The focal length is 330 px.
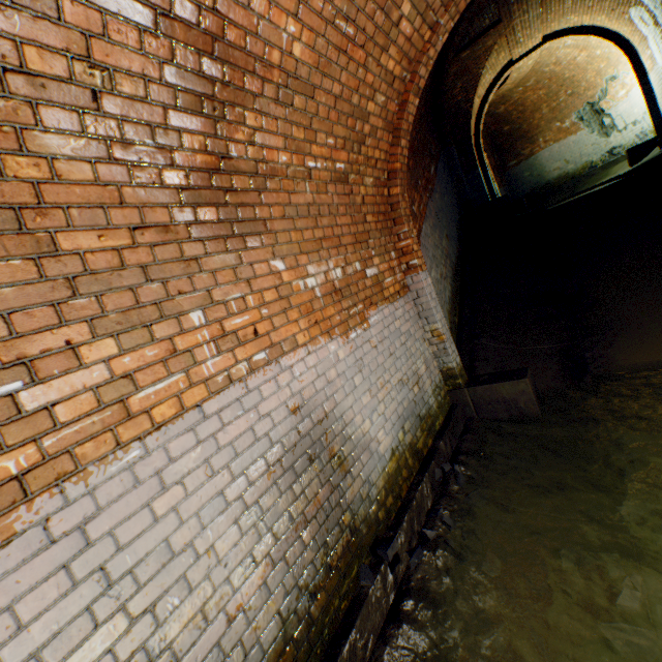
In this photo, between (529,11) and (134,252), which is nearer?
(134,252)

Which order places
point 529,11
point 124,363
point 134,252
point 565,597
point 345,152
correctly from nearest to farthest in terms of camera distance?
point 124,363, point 134,252, point 565,597, point 345,152, point 529,11

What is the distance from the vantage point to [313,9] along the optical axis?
2.16 m

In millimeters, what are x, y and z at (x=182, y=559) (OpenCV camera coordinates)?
(-672, 1033, 1499)

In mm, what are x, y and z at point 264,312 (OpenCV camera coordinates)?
(-446, -121, 2211)

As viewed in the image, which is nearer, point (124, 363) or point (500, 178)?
point (124, 363)

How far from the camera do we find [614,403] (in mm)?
3787

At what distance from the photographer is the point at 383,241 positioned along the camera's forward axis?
3865 mm

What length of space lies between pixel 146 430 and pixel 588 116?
1730 cm

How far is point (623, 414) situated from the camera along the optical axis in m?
3.67

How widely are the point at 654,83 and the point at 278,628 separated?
14118mm

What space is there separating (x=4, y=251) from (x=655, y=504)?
4.50 meters

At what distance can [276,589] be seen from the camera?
181 centimetres

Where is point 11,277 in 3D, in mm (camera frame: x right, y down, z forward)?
(-1184, -198, 1229)

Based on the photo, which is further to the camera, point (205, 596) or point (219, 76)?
point (219, 76)

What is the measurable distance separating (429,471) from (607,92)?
591 inches

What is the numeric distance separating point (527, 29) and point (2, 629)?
13.8 m

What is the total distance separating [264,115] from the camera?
85.7 inches

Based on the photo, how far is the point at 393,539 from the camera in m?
2.44

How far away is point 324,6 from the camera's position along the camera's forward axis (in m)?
2.21

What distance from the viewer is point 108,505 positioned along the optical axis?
4.39ft

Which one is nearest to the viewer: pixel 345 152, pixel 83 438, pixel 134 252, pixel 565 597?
pixel 83 438

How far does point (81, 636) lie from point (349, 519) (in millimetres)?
1587
